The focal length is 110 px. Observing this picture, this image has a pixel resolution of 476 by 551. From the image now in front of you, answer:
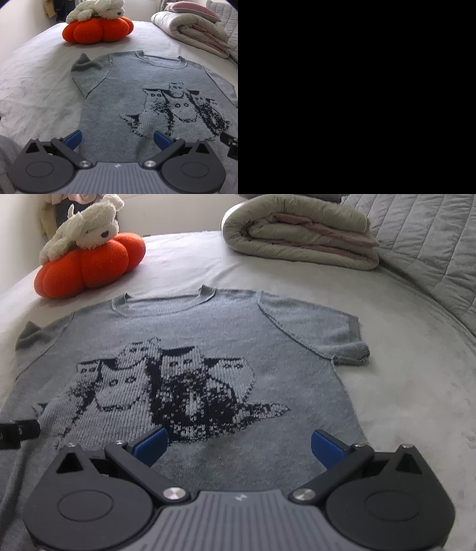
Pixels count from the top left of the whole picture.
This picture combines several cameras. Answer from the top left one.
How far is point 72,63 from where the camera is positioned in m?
0.311

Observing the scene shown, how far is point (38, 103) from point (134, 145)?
0.219m

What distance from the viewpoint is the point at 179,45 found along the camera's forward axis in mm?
463

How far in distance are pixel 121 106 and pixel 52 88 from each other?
0.176 meters

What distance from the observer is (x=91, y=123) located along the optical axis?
177mm

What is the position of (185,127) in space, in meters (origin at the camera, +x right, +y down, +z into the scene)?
(0.120, 0.036, 0.170)

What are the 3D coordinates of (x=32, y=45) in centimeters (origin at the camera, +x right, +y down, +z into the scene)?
(-62.7, -45.2, 54.8)

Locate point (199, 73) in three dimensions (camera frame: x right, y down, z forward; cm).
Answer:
(28.0, -11.5, 29.5)

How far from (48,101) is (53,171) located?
0.204 metres

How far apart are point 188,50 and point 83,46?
51.0cm

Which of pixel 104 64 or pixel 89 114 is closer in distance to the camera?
pixel 89 114

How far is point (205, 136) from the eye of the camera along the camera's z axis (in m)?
0.155

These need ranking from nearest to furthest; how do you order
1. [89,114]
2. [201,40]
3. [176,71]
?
[89,114] < [176,71] < [201,40]

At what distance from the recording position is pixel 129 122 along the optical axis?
0.590ft

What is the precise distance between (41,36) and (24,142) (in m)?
1.071

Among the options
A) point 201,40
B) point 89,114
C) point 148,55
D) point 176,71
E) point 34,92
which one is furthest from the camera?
point 201,40

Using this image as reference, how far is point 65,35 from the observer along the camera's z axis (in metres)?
0.393

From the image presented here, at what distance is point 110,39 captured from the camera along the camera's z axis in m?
0.402

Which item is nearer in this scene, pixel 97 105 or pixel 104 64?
pixel 97 105

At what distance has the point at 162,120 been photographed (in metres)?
0.181

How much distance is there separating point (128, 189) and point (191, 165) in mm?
41

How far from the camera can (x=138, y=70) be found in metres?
0.279

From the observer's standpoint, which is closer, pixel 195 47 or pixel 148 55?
pixel 148 55
